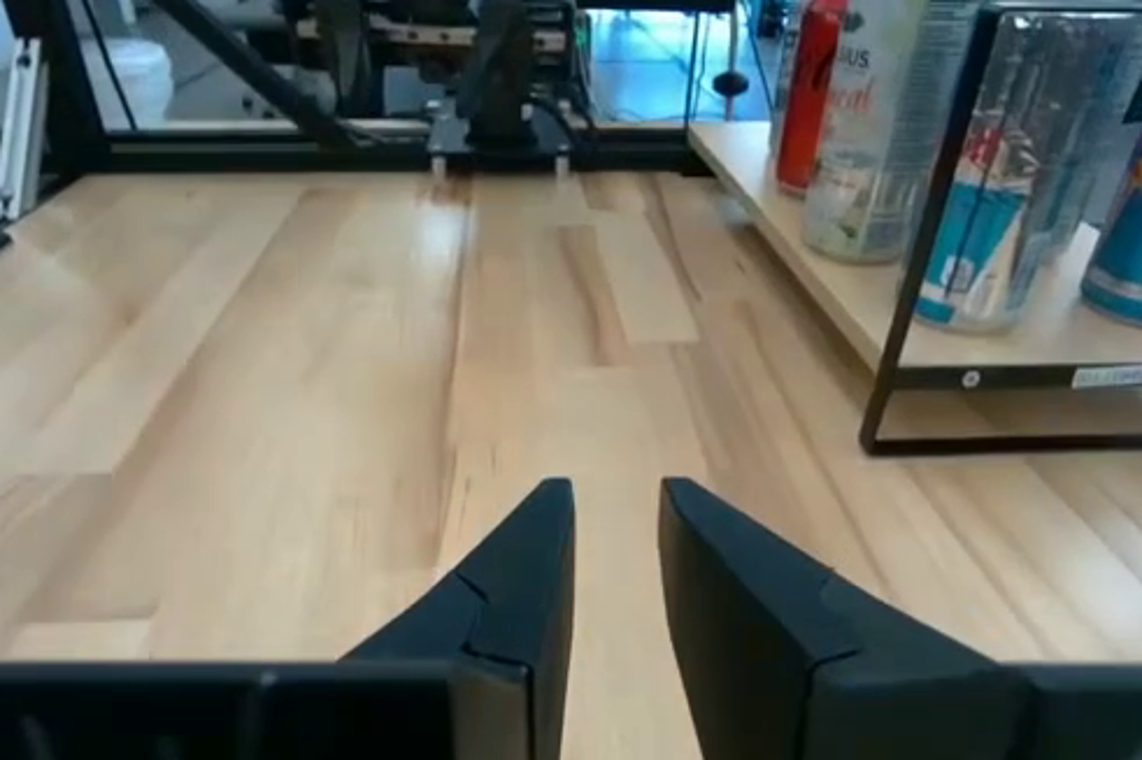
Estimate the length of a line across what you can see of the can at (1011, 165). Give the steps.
Real size ≈ 12.8 cm
Endpoints: (950, 325), (1069, 15)
Apparent size = √((1069 - 950)² + (325 - 15)²) = 332 px
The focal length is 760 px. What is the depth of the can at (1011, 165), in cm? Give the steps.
Depth = focal length · real size / apparent size = 760 · 12.8 / 332 = 29.3 cm
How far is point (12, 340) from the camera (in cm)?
40.8
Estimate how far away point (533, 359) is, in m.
0.402
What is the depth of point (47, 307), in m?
0.442
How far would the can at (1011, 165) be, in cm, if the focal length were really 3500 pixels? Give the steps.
Depth = focal length · real size / apparent size = 3500 · 12.8 / 332 = 134.9 cm
